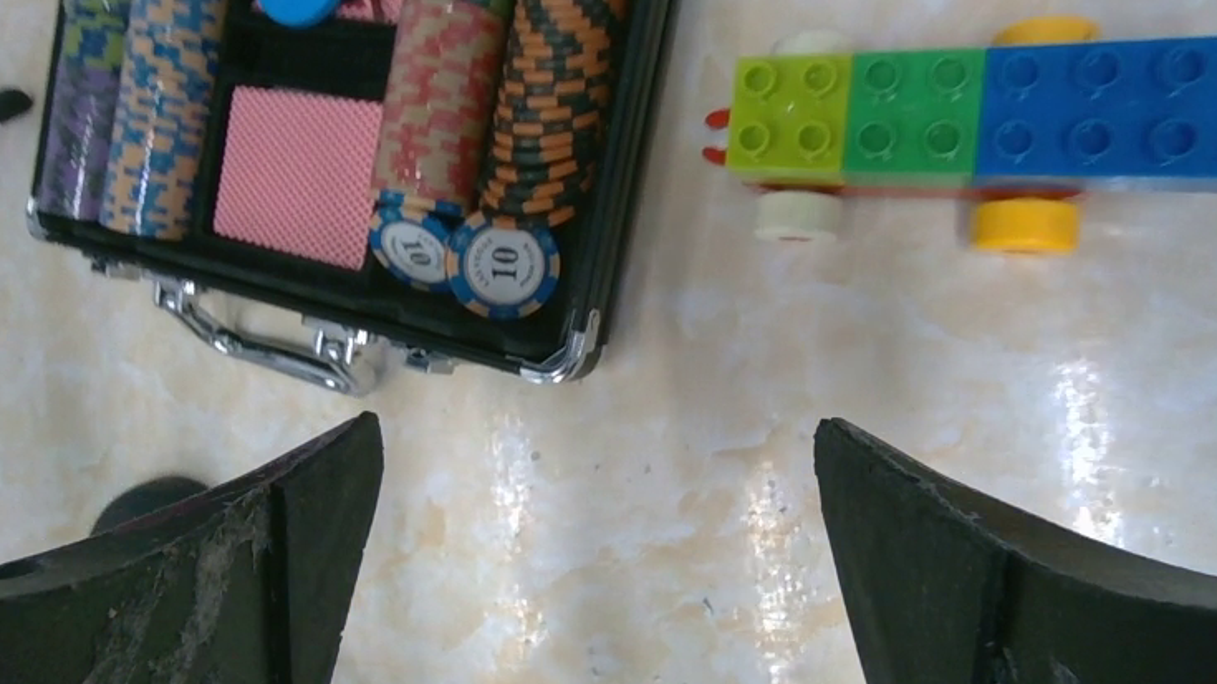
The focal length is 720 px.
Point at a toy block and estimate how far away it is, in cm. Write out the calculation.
Location: (1169, 113)
Edges: (1144, 42), (1144, 189)
Apparent span = 189 - 42 = 147 px
Actual span ~ 3.3 cm
Distance = focal length * actual span / apparent span = 720 * 3.3 / 147 = 16.2 cm
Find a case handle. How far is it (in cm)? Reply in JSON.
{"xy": [340, 378], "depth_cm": 30.1}
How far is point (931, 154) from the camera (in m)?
0.178
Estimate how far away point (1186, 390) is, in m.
0.198
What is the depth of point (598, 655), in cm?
26.5
